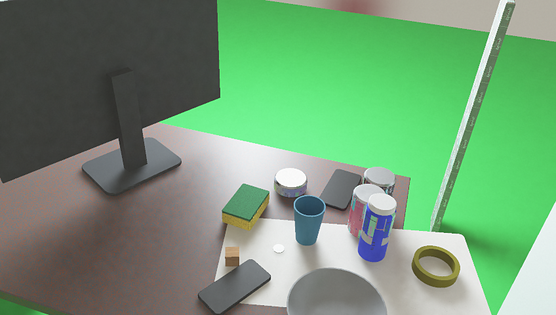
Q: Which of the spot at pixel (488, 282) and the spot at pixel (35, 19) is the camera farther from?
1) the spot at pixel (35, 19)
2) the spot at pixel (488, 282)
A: 2
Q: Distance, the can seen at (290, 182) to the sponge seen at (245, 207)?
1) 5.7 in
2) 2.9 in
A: 1
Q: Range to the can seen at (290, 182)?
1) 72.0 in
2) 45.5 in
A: 2
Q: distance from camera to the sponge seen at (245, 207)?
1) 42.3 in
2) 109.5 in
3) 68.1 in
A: 1
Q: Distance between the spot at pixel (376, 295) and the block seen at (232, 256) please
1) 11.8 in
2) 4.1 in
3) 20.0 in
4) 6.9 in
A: 1
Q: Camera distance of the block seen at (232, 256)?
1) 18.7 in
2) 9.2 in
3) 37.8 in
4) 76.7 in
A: 3
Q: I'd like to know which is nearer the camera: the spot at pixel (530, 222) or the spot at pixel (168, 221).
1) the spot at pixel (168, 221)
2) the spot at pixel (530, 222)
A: 1
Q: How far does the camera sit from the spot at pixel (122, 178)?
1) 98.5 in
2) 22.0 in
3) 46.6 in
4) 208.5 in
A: 3
